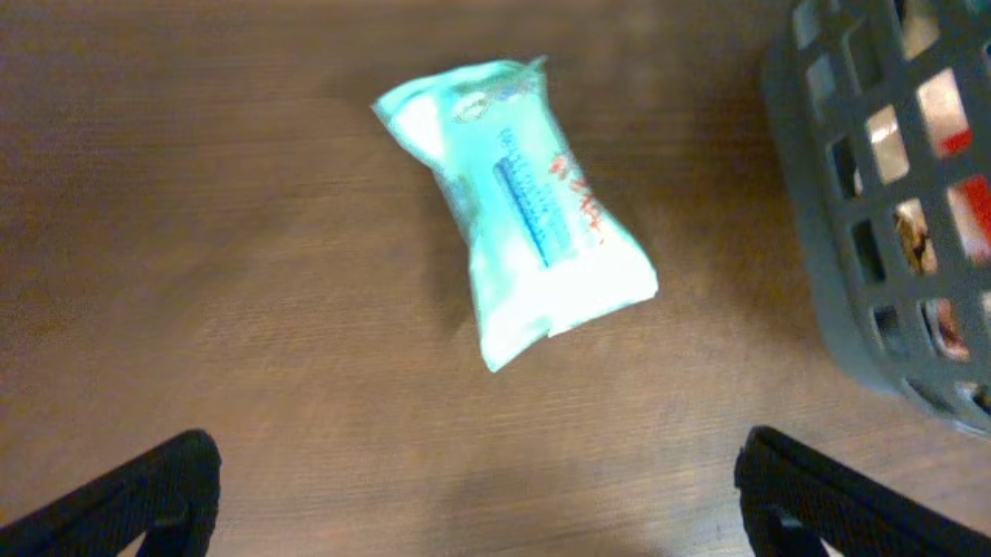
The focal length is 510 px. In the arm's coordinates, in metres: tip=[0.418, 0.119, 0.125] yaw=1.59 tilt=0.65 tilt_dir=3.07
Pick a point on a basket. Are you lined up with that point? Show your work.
Basket: pixel (886, 161)
Where the gripper would land, going straight down: (472, 410)
Gap right in the image ≈ 0.149 m
Gap up in the image ≈ 0.093 m
Image right, in the arm's axes = (cos(yaw), sin(yaw)) = (cos(1.59), sin(1.59)) = (-0.019, 1.000)
Image up, in the arm's axes = (-sin(yaw), cos(yaw)) = (-1.000, -0.019)
Move = gap right × image right + gap up × image up = 0.149 × (-0.019, 1.000) + 0.093 × (-1.000, -0.019) = (-0.096, 0.147) m
Goal = tip + move = (0.418, 0.119) + (-0.096, 0.147) = (0.322, 0.266) m
Distance to move = √((-0.096)² + 0.147²) = 0.176 m
Lined up (within 0.02 m)? 0.176 ≥ 0.02, so no
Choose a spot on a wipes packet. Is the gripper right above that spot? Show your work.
Wipes packet: pixel (559, 265)
Where the gripper would land, going straight down: (472, 410)
Gap right in the image ≈ 0.034 m
Gap up in the image ≈ 0.060 m
Image right, in the arm's axes = (cos(yaw), sin(yaw)) = (cos(1.59), sin(1.59)) = (-0.019, 1.000)
Image up, in the arm's axes = (-sin(yaw), cos(yaw)) = (-1.000, -0.019)
Move = gap right × image right + gap up × image up = 0.034 × (-0.019, 1.000) + 0.060 × (-1.000, -0.019) = (-0.061, 0.033) m
Goal = tip + move = (0.418, 0.119) + (-0.061, 0.033) = (0.357, 0.152) m
Distance to move = √((-0.061)² + 0.033²) = 0.069 m
Lined up (within 0.02 m)? 0.069 ≥ 0.02, so no
